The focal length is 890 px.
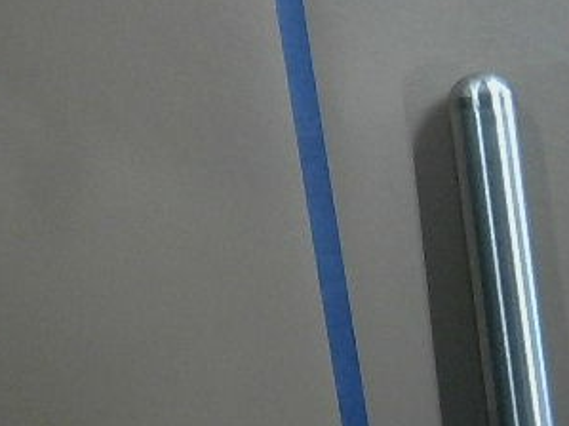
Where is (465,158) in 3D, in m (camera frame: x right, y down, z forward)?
(0.064, -0.019, 0.312)

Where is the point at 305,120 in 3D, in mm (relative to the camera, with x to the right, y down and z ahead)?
(8, -34, 320)

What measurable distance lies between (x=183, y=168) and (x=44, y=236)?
0.06 m

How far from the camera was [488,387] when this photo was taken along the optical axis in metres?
0.32

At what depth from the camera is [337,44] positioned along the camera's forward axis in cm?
31.8

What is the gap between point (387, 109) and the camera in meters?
0.32

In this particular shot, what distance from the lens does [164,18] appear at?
12.36 inches

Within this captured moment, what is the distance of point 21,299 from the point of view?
0.32 metres

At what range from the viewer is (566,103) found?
324mm

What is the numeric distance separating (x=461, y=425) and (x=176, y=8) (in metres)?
0.18

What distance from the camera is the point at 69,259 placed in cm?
31.9

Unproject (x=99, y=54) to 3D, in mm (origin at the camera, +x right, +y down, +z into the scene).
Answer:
(-66, -57, 314)

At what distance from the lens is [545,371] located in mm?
317

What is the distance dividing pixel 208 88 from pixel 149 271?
0.07 metres

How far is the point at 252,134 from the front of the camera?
31.9 centimetres

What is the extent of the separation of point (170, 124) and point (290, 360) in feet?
0.32

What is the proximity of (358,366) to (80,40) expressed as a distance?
0.15 metres
